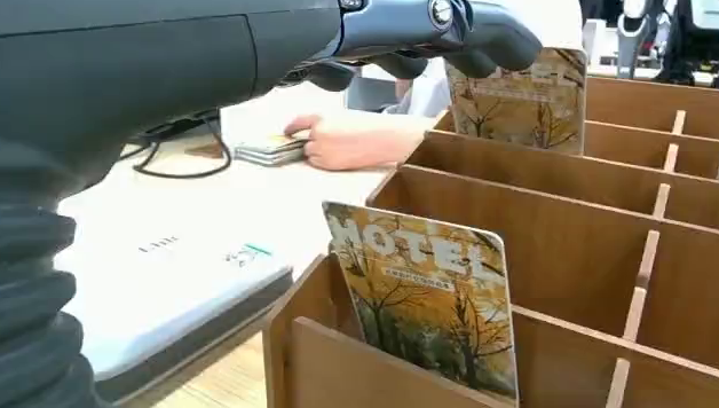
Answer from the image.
<question>Are the camera and the point at 474,324 separated by more than 9 centimeters? Answer yes or no.</question>
<answer>Yes.</answer>
<question>Are the camera and the point at 362,240 separated by more than 31 centimeters? Answer yes or no.</question>
<answer>No.</answer>
<question>Are the camera and the point at 518,318 separated by more than 6 centimeters? Answer yes or no.</question>
<answer>Yes.</answer>
